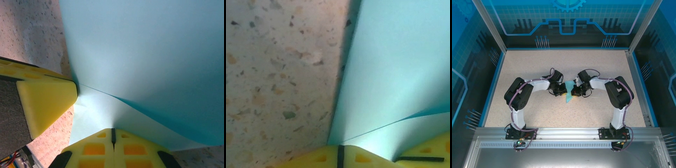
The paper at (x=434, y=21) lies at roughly 3.5 in from the camera.
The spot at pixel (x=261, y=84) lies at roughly 2.5 in from the camera.
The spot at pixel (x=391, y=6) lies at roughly 3.0 in from the camera.
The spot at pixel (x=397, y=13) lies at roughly 3.1 in from the camera.
